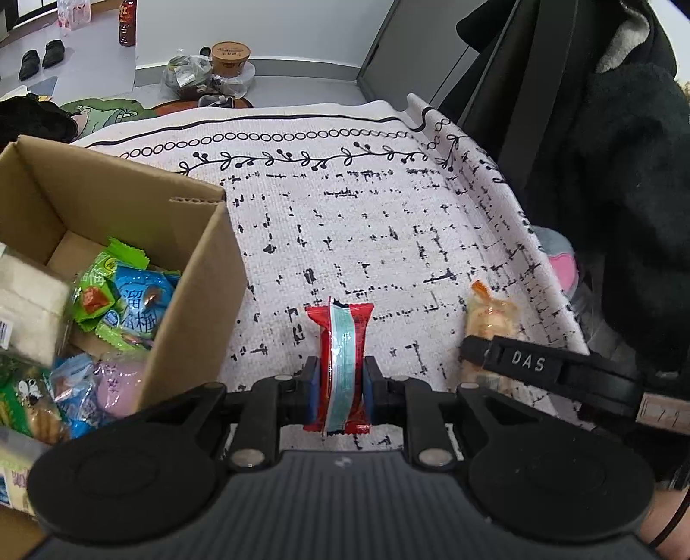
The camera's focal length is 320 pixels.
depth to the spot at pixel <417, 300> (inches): 9.1
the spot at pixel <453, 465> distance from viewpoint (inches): 2.2
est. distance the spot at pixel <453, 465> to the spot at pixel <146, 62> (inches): 51.8
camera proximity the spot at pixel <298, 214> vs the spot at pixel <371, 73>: spot at pixel <298, 214>
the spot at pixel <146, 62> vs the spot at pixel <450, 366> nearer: spot at pixel <450, 366>
